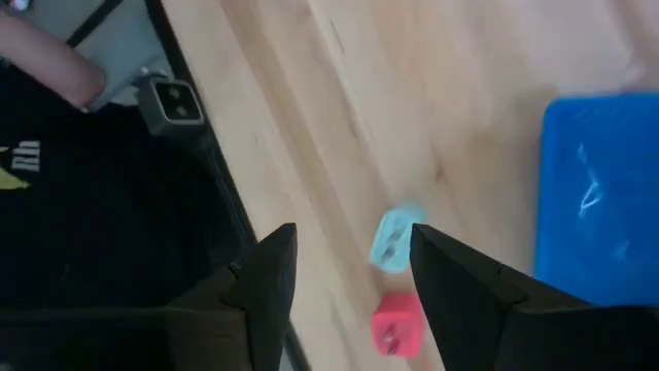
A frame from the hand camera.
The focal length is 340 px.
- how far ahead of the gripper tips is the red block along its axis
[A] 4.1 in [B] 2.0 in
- [A] 4.1 in
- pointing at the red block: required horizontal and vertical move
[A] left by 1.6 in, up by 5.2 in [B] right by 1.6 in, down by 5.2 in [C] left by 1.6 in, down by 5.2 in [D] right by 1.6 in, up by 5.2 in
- [B] right by 1.6 in, down by 5.2 in
